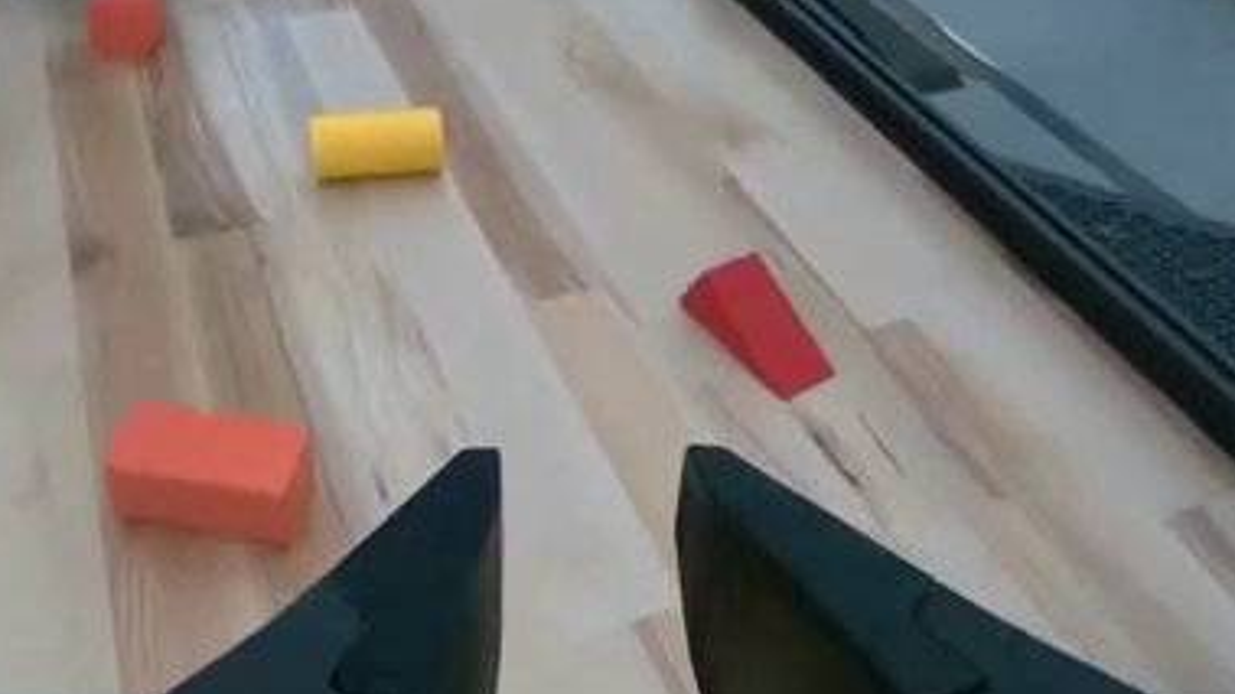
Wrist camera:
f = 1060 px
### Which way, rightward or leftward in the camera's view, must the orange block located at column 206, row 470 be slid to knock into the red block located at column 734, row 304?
rightward

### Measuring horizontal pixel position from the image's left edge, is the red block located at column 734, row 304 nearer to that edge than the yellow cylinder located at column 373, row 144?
no

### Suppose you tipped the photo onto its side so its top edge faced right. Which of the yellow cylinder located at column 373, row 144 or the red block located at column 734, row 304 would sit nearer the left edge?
the red block

